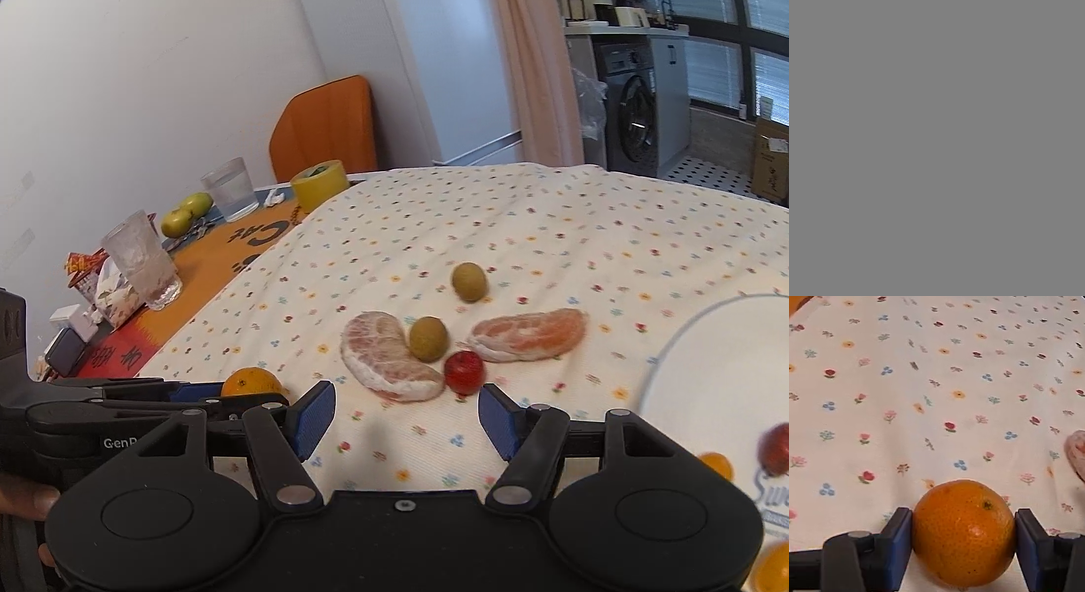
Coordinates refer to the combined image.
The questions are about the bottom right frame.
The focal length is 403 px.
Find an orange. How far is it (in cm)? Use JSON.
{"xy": [965, 532], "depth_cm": 13.2}
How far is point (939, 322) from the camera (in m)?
0.322
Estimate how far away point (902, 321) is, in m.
0.276
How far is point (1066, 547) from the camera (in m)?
0.105
